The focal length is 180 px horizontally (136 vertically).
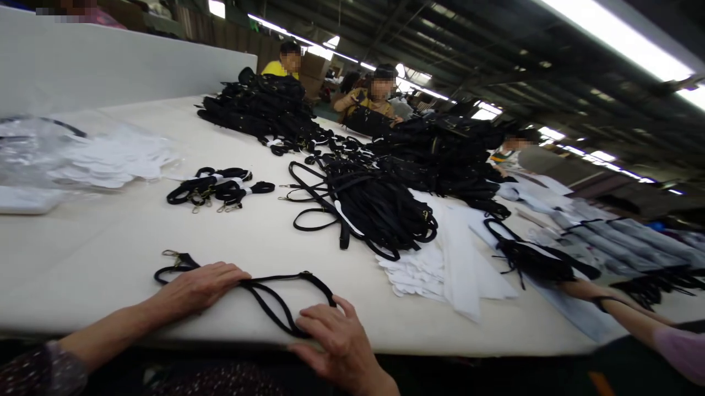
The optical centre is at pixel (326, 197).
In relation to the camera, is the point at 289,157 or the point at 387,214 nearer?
the point at 387,214

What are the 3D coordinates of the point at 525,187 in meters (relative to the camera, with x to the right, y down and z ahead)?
(1.830, -0.123, 1.622)

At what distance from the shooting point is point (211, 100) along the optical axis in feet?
2.633

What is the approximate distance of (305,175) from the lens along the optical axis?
0.721m

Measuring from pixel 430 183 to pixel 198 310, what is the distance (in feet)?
3.332

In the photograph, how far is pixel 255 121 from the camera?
824 millimetres

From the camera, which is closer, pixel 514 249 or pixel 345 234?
pixel 345 234

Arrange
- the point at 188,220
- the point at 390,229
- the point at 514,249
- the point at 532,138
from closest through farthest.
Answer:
1. the point at 188,220
2. the point at 390,229
3. the point at 514,249
4. the point at 532,138

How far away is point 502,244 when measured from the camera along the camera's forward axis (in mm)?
750

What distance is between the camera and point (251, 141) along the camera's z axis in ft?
2.683

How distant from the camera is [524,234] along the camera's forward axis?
97.8 cm

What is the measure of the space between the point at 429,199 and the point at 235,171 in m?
0.877

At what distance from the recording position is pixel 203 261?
0.361 meters

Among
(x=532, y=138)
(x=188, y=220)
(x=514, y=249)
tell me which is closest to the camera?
(x=188, y=220)

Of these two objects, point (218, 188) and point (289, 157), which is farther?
point (289, 157)

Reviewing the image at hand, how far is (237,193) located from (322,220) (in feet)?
0.908

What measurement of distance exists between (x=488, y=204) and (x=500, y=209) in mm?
75

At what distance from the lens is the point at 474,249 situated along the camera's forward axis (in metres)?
0.666

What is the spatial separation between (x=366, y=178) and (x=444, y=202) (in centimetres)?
54.4

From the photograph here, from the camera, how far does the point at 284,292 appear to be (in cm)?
35.8

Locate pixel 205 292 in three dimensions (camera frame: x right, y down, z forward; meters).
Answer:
(-0.190, 0.198, 0.275)

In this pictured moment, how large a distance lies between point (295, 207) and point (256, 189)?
0.148 meters

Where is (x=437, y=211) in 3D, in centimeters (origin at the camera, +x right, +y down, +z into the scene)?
(50.0, 8.5, 80.2)
